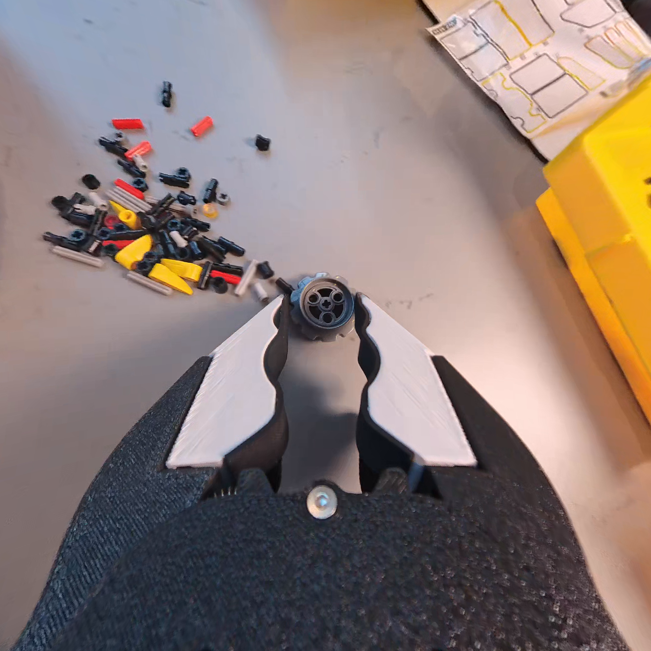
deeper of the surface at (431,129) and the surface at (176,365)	the surface at (431,129)
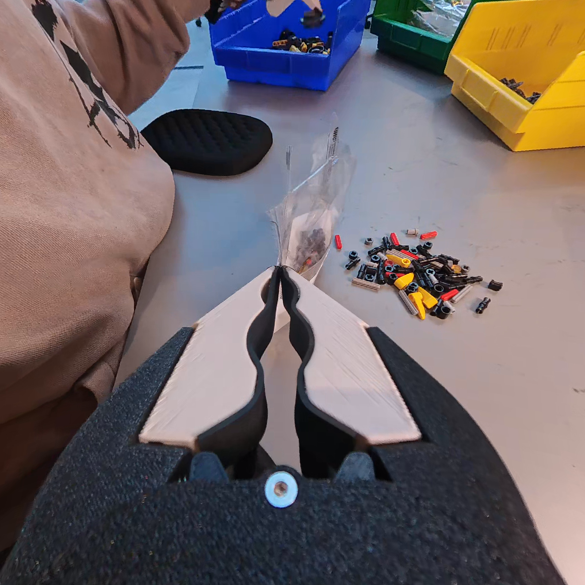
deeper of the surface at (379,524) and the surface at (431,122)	the surface at (431,122)
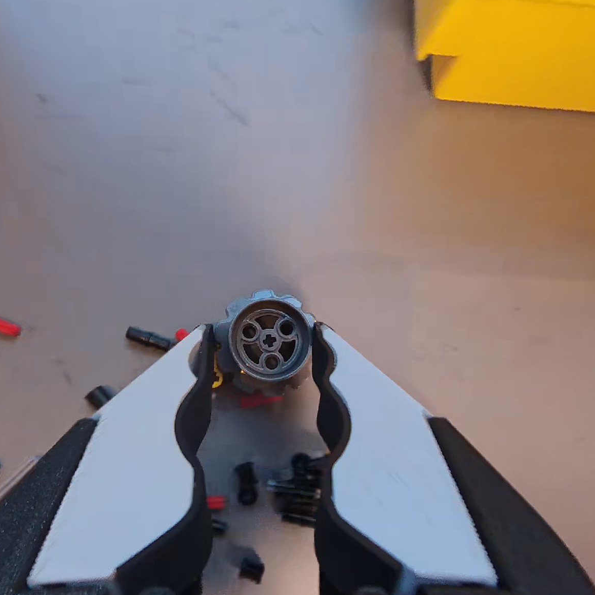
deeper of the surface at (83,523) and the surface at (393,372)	the surface at (393,372)
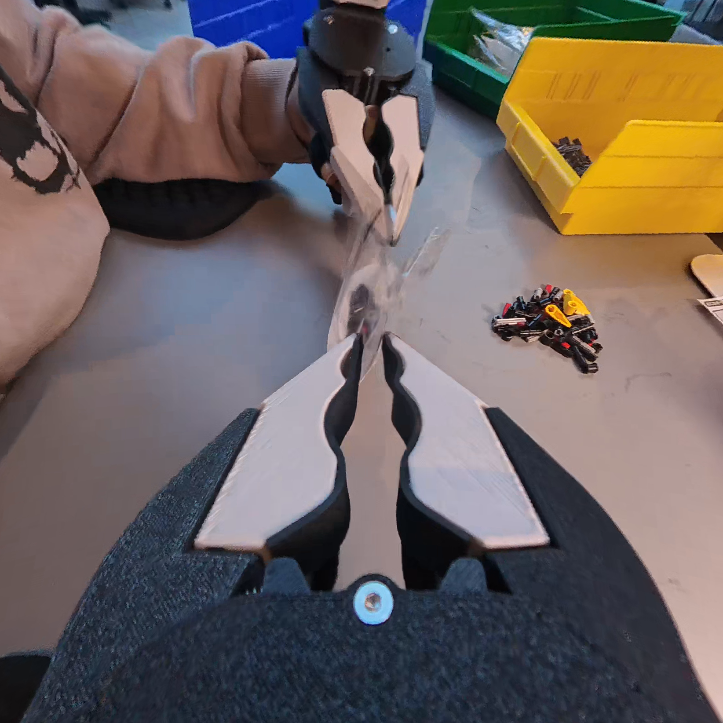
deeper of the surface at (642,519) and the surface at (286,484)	the surface at (642,519)
